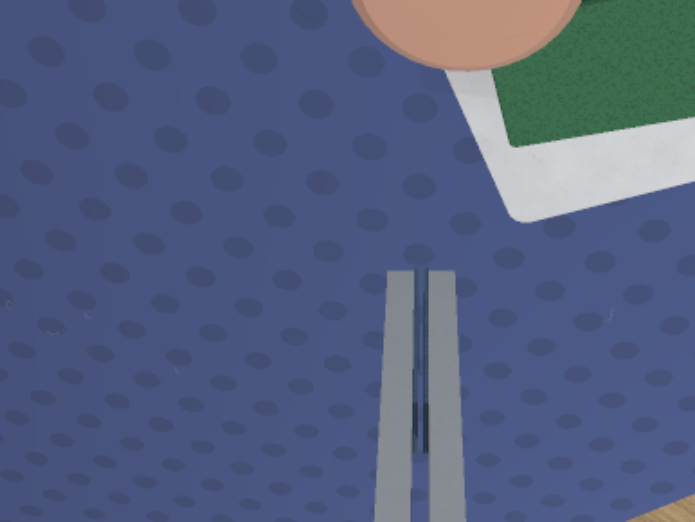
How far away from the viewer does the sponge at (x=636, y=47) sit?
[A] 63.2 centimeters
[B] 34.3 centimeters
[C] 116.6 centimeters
B
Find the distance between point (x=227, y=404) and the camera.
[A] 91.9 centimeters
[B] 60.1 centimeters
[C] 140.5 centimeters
B
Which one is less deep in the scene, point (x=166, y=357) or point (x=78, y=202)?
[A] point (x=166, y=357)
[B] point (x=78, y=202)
B
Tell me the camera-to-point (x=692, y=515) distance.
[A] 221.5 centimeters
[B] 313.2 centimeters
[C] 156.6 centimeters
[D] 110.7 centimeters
A
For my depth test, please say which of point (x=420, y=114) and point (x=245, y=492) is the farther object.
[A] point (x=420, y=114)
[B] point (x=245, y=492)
B
